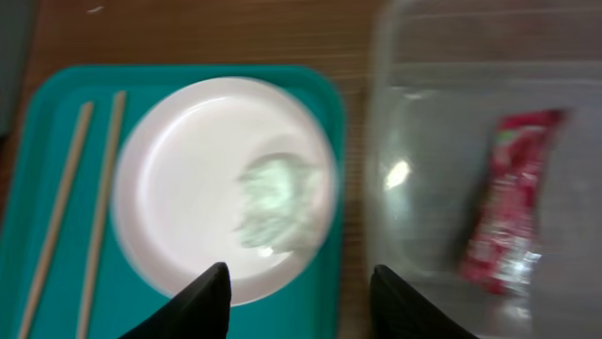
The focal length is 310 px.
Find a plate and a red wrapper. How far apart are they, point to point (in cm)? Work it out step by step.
Plate: at (188, 150), depth ≈ 27.1 cm
Red wrapper: at (509, 217), depth ≈ 20.7 cm
Gap in the image plane ≈ 24.7 cm
Depth gap = 27.1 - 20.7 = 6.4 cm
Total distance = √(gap in the image plane² + depth gap²) = √(24.7² + 6.4²) = 25.5 cm
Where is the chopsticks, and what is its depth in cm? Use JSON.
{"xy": [58, 207], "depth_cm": 28.5}
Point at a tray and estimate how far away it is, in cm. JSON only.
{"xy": [56, 85], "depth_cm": 29.9}
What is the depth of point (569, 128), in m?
0.23
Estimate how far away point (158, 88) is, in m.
0.29
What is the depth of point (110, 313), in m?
0.27
